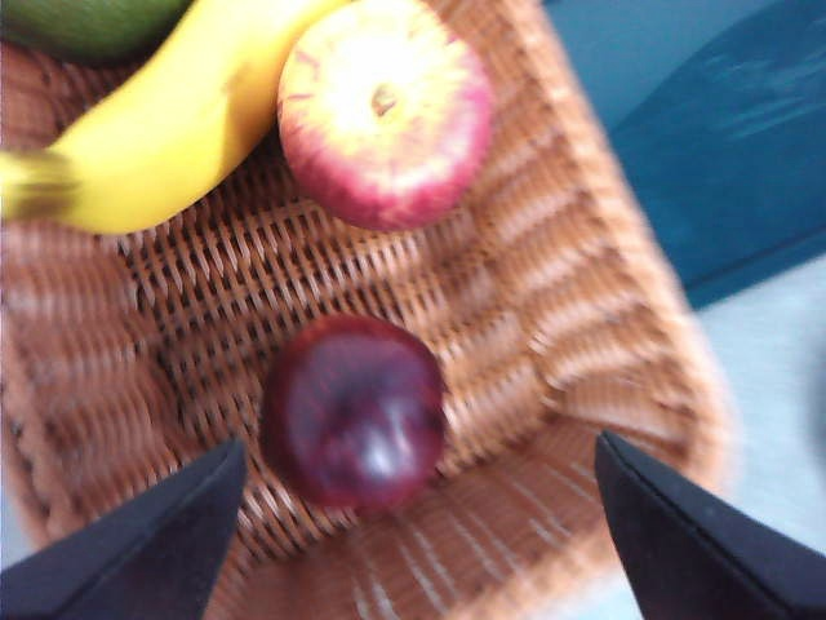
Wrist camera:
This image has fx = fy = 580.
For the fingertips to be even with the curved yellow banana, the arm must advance 75 mm.
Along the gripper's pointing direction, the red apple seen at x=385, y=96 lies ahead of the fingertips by 77 mm.
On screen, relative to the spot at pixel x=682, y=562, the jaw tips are higher.
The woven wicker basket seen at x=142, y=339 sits 129 mm from the gripper's fingertips.
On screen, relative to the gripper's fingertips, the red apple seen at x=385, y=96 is higher.
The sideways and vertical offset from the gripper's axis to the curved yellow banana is 78 mm left and 57 mm up.
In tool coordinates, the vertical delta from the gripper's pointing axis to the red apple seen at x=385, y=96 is 70 mm up.
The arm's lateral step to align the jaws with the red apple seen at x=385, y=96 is 12 mm left.
